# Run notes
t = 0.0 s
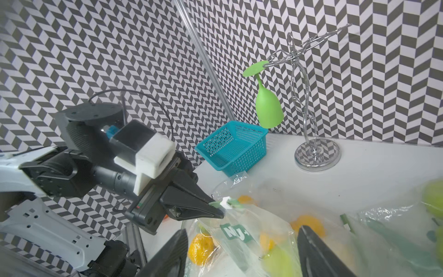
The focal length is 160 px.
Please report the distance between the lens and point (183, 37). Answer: 75.1 centimetres.
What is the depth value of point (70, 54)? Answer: 52.8 centimetres.
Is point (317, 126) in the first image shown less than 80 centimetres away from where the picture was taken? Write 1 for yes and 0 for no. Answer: 1
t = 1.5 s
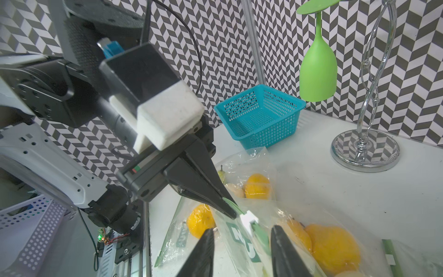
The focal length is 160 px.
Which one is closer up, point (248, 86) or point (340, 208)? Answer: Point (340, 208).
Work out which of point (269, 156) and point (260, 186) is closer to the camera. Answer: Point (260, 186).
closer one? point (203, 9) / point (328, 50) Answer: Point (328, 50).
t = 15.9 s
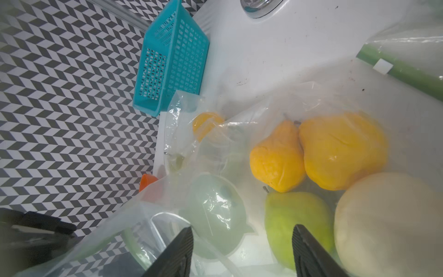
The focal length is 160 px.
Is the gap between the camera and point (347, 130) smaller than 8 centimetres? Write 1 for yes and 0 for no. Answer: 0
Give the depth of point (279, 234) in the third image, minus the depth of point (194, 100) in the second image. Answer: 5.7 centimetres.
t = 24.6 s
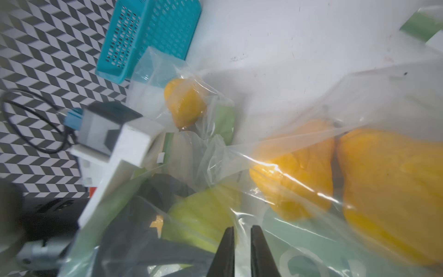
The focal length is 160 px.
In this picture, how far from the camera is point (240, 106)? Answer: 22.5 centimetres.
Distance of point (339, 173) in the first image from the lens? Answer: 44.5 centimetres.
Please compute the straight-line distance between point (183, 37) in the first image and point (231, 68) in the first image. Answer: 27.2 centimetres.
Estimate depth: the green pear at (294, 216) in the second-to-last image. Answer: 14.6 centimetres.
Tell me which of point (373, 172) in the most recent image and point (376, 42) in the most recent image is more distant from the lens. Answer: Point (376, 42) in the most recent image.
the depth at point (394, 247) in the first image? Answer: 27.9 centimetres.
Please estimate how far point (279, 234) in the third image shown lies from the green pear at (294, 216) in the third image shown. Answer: 2.1 centimetres.
